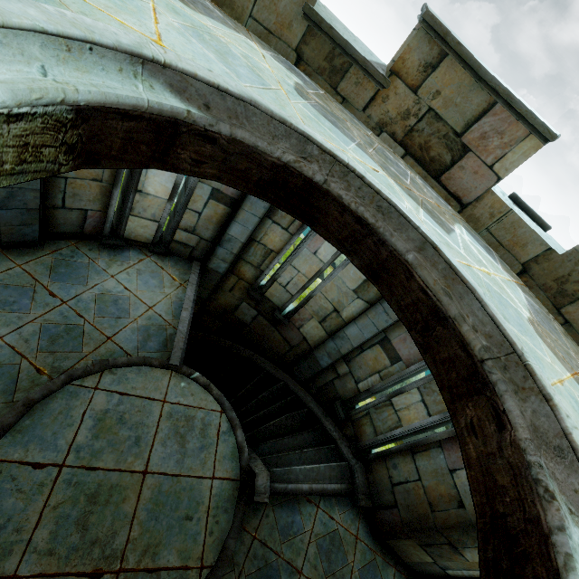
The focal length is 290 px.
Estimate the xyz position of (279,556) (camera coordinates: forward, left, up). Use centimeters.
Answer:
(443, 16, -409)

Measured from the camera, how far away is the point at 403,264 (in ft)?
8.70

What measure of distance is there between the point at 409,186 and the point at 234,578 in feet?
18.9

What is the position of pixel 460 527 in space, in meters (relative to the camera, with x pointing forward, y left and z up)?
(4.31, -2.55, -3.55)

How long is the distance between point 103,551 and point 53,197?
199 inches

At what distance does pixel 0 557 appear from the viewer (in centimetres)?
304

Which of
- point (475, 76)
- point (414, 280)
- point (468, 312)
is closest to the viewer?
point (468, 312)

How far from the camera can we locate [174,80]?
168 centimetres

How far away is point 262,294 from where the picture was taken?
7293mm

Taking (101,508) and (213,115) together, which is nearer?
(213,115)

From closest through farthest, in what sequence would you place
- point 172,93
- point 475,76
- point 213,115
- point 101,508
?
point 172,93
point 213,115
point 101,508
point 475,76

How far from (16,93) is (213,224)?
5.16m

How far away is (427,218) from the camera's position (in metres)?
3.19

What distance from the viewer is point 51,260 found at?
5.12m

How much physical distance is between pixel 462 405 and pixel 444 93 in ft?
14.0

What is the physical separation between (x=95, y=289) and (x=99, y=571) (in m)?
4.01

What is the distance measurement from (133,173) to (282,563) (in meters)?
6.71

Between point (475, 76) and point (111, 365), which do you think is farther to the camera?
point (111, 365)

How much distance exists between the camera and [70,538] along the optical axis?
11.1 ft

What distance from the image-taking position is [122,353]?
488cm

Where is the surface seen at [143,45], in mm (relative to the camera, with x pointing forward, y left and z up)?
(1503, 759, 1266)

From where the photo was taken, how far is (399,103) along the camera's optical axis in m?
4.37
